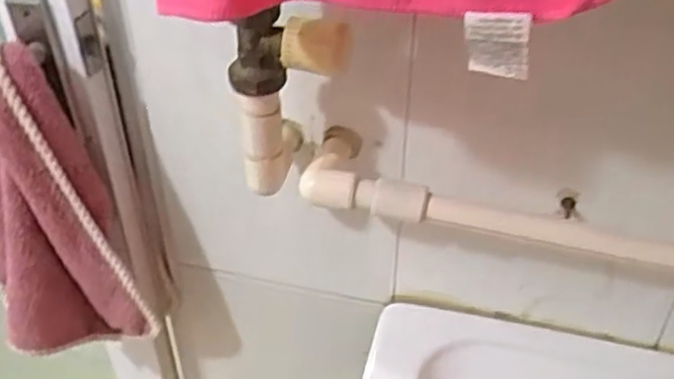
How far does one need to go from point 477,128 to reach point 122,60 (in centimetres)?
35.8

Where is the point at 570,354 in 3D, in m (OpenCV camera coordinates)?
(0.221, 0.157, 0.682)

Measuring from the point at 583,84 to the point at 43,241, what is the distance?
0.533m

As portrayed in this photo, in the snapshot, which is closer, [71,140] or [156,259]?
[71,140]

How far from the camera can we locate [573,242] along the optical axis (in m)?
0.550

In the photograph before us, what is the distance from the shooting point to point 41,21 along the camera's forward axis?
586 mm

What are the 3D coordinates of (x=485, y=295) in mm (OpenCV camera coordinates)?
(145, 104, 695)

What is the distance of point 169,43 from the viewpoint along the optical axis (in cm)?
60.0

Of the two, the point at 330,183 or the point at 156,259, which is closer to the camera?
the point at 330,183

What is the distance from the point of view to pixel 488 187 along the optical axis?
1.990ft

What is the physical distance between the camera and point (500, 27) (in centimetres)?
33.3

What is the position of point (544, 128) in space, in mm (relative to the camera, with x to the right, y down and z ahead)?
(209, -62, 713)

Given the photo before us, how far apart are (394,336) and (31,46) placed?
0.433 meters

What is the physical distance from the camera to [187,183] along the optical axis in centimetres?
72.0

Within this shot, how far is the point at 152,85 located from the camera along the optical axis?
0.653m

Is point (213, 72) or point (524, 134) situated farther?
point (524, 134)

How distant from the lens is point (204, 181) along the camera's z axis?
709mm

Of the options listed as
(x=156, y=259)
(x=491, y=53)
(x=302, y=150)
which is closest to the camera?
(x=491, y=53)

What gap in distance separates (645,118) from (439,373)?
1.049ft

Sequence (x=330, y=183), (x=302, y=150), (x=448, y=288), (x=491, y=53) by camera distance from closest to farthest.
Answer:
(x=491, y=53) → (x=330, y=183) → (x=302, y=150) → (x=448, y=288)

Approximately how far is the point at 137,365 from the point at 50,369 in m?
0.139

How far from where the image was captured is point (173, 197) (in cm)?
73.9

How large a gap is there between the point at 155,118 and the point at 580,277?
43.2 centimetres
